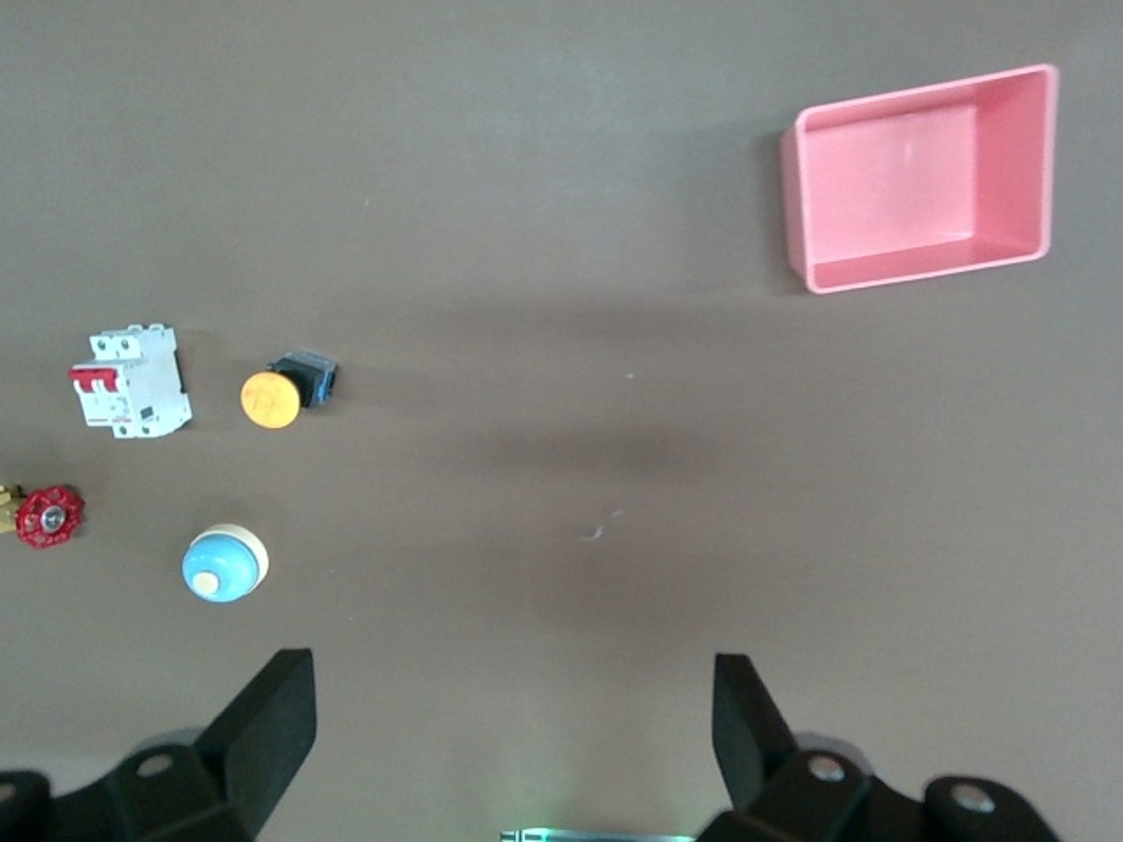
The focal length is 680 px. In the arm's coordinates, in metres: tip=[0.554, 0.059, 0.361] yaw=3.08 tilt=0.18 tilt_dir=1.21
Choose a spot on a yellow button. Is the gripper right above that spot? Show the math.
Yellow button: pixel (271, 399)
Where the gripper would land: (571, 366)
Gap right in the image ≈ -0.199 m
Gap up in the image ≈ -0.006 m
Image right, in the arm's axes = (cos(yaw), sin(yaw)) = (cos(3.08), sin(3.08)) = (-0.998, 0.062)
Image up, in the arm's axes = (-sin(yaw), cos(yaw)) = (-0.062, -0.998)
Move = gap right · image right + gap up · image up = -0.199 · (-0.998, 0.062) + (-0.006) · (-0.062, -0.998) = (0.199, -0.006) m
Goal = tip + move = (0.554, 0.059) + (0.199, -0.006) = (0.753, 0.053) m
Distance to move = √(0.199² + (-0.006)²) = 0.199 m
Lined up (within 0.02 m)? 0.199 ≥ 0.02, so no
